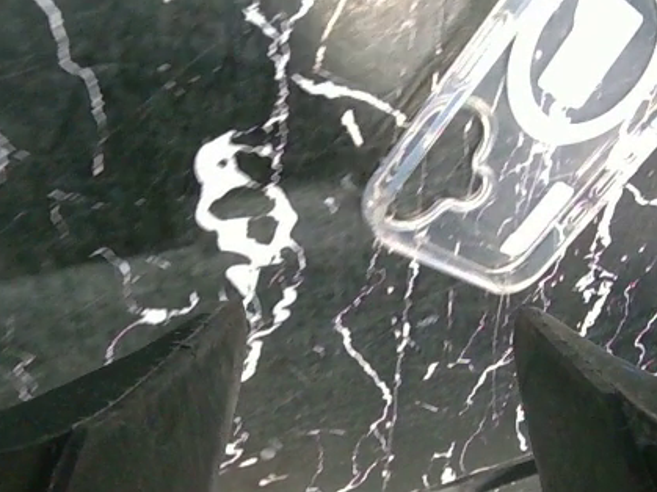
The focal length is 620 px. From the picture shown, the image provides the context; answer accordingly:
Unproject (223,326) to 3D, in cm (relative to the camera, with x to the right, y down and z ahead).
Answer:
(-2.1, 1.6, 12.8)

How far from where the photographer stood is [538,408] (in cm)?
11.8

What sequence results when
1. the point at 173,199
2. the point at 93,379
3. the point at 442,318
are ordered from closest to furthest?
the point at 93,379 < the point at 173,199 < the point at 442,318

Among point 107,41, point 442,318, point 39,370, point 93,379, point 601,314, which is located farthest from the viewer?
point 601,314

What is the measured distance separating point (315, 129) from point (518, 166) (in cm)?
6.8

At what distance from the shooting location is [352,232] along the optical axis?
183 mm

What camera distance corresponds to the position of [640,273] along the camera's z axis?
0.241m

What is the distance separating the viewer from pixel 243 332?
14.6cm

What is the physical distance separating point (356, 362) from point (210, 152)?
0.329ft

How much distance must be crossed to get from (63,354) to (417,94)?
0.122 metres

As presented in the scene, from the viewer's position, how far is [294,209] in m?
0.172

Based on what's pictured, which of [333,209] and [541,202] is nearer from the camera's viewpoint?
[333,209]

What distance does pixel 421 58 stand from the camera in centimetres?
15.4

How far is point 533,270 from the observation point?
21.7 cm

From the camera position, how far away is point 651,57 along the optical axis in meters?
0.174

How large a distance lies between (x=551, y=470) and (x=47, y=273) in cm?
12.8

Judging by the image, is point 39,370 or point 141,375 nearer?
point 141,375

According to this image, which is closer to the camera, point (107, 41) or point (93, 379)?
point (93, 379)

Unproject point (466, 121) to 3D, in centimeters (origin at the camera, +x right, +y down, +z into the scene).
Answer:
(3.9, -3.5, 17.0)

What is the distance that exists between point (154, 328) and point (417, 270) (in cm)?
8.3

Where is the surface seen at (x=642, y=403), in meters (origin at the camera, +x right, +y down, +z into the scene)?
(0.044, 0.022, 0.082)

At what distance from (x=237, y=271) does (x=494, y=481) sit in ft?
0.720

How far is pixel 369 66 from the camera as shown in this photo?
152 millimetres
